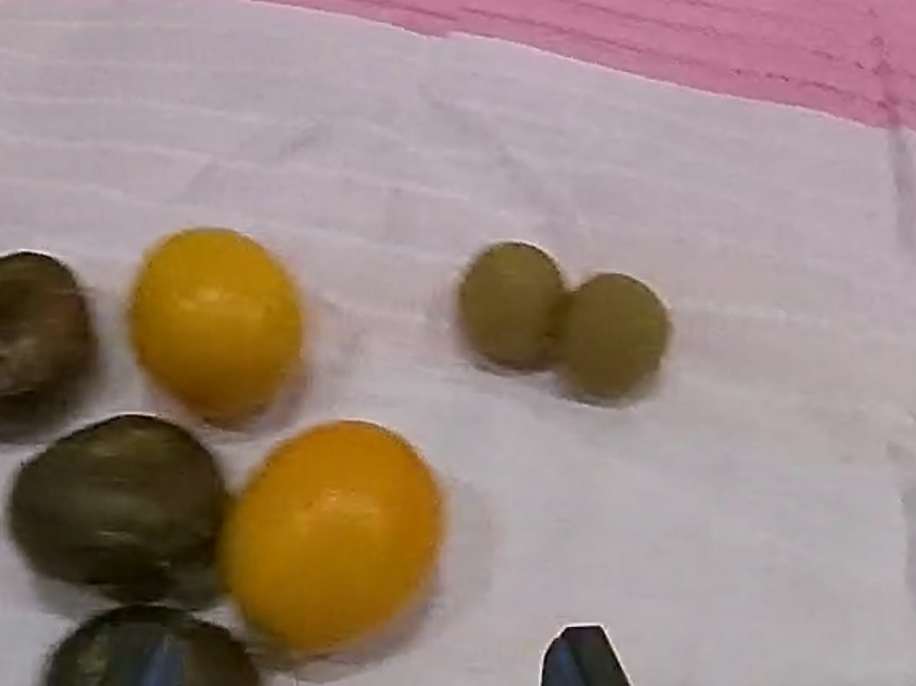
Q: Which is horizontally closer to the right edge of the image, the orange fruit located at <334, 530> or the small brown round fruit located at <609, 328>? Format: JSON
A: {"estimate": "the small brown round fruit"}
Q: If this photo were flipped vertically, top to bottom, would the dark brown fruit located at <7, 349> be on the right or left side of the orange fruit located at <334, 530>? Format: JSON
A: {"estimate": "left"}
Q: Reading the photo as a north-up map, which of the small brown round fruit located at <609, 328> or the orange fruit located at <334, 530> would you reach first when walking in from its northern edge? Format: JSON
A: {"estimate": "the small brown round fruit"}
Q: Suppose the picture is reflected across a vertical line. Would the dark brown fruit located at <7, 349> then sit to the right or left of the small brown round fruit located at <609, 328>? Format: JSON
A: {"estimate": "right"}
